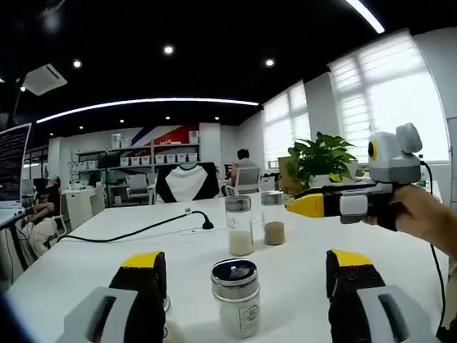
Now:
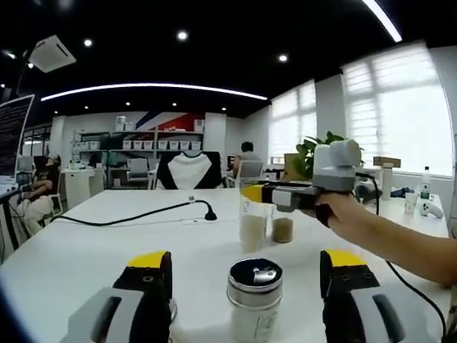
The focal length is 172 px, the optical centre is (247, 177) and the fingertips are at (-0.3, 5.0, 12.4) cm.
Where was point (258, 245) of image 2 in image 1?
[250, 249]
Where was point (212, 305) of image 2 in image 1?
[207, 304]
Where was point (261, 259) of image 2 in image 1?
[240, 259]
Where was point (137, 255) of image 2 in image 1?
[131, 256]
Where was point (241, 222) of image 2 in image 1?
[232, 229]
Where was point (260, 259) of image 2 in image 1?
[239, 259]
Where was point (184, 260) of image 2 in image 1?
[182, 266]
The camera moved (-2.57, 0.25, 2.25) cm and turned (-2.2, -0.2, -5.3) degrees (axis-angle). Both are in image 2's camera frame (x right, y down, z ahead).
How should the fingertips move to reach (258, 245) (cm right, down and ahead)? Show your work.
Match in image 1: (250, 249)
Lens distortion: small
With the camera's turn undone = (250, 249) rotated by (2.2, 0.2, 5.3) degrees = (244, 241)
Disparity in x = 244 - 258 = -14 px
Pixels from centre = 244 - 247 = -3 px
Depth = (focal length * move right - pixels from centre * move ahead) / disparity = (172 * (-2.57) - (-3) * 2.25) / (-14) = (-442.04 - (-6.75)) / (-14) = -435.29 / (-14) = 31.1 cm
Right of the camera: about 2.0 cm
Down from the camera: about 13.0 cm
From the fingertips = (right, down, depth) - fingertips = (2.0, 13.0, 31.1) - (-0.3, 5.0, 12.4) = (2.3, 8.0, 18.7) cm
Would closing now pinch that exact spot? no
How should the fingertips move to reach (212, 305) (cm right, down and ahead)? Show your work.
Match in image 1: (207, 304)
Lens distortion: too large to triangulate
Estimated depth: about 16.6 cm
Right of the camera: about -4.3 cm
Down from the camera: about 15.8 cm
From the fingertips = (right, down, depth) - fingertips = (-4.3, 15.8, 16.6) - (-0.3, 5.0, 12.4) = (-4.0, 10.8, 4.2) cm
Would closing now pinch that exact spot? no
